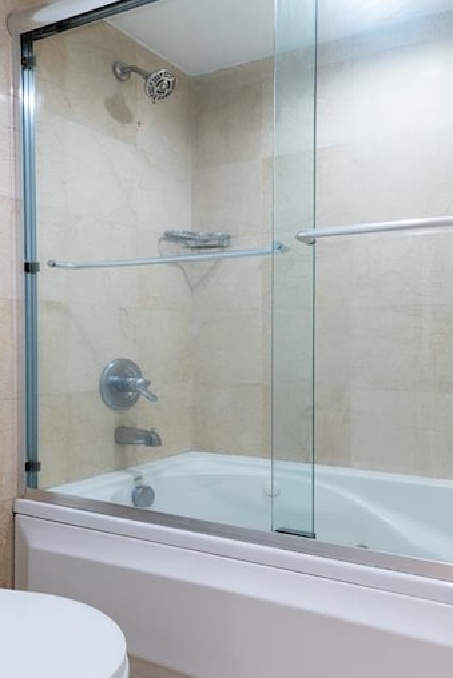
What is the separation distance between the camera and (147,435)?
6.57ft

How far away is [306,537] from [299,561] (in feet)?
0.25

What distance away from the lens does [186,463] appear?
1.96 m

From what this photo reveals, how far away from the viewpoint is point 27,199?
1782 mm

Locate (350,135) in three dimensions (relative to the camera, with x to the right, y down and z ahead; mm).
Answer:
(412, -665, 2115)

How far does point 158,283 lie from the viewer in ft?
7.01

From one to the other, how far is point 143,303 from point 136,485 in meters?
0.64

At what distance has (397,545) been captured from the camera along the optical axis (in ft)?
4.72

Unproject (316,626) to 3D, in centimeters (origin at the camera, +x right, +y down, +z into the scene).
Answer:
(18, 57, 116)

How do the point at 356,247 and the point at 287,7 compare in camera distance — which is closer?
the point at 287,7

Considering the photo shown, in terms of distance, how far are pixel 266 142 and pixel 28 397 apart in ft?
3.97

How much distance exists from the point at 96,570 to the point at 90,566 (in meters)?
0.02

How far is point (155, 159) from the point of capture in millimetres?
2198

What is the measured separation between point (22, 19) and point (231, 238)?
3.00ft

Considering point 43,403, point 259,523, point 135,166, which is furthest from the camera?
point 135,166

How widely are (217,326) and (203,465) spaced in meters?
0.53

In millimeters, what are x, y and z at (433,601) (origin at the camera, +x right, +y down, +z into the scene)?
(384, 488, 1089)

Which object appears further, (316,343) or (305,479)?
(316,343)

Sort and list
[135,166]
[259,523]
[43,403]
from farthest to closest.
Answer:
[135,166], [43,403], [259,523]

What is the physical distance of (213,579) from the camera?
51.3 inches

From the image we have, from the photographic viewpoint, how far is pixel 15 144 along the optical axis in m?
1.76

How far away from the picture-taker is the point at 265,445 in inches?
79.5

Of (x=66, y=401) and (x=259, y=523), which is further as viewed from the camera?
(x=66, y=401)
